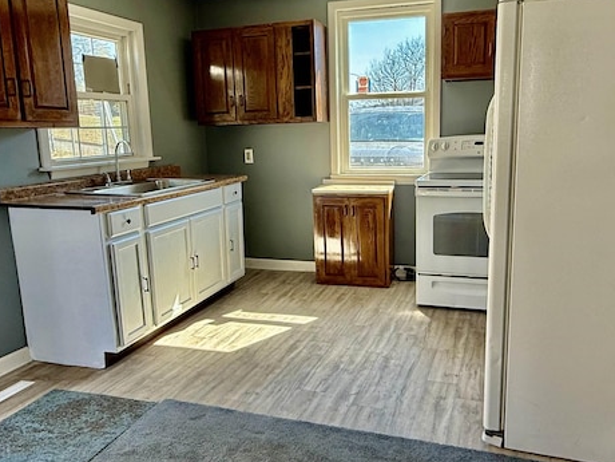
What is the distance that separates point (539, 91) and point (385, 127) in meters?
2.68

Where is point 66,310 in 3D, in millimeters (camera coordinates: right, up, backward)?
(-1348, -441, -3004)

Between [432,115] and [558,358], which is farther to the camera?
[432,115]

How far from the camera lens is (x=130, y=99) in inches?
159

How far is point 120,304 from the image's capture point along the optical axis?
9.69 ft

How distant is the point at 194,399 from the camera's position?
2583mm

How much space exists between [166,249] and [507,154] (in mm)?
2251

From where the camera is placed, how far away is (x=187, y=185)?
368 cm

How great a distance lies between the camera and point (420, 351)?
2.98 m

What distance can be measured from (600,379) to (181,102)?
3.85m

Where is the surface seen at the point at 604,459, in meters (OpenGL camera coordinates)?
(1.13, -0.87, -1.88)

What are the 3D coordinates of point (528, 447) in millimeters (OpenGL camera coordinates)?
(880, -861, -1991)

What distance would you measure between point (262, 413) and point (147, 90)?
2.80 m

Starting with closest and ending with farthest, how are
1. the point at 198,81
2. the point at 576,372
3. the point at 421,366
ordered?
1. the point at 576,372
2. the point at 421,366
3. the point at 198,81

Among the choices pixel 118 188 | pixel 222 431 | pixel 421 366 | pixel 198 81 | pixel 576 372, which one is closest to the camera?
pixel 576 372

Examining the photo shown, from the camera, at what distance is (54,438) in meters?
2.32

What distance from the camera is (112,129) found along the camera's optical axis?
393cm

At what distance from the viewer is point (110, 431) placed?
2.34 m

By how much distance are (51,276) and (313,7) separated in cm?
293

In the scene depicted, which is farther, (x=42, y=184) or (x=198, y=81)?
(x=198, y=81)

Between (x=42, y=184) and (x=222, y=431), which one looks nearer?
(x=222, y=431)

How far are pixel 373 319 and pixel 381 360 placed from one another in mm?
643

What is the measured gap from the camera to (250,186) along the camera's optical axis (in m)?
4.85
